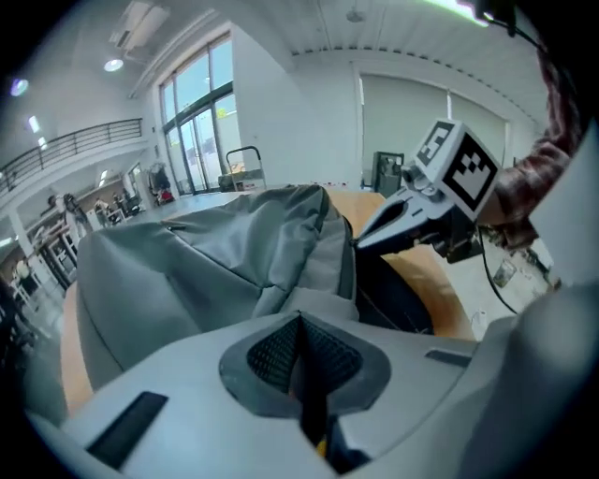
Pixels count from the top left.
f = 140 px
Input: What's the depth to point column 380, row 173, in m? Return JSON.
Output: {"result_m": 1.749}
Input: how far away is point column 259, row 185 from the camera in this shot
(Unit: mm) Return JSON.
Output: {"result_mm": 2821}
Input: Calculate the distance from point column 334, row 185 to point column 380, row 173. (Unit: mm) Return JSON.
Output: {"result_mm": 949}
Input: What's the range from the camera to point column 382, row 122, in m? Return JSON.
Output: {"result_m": 1.838}
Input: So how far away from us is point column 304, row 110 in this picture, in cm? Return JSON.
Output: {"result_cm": 197.8}
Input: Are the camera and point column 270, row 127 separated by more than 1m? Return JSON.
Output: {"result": true}
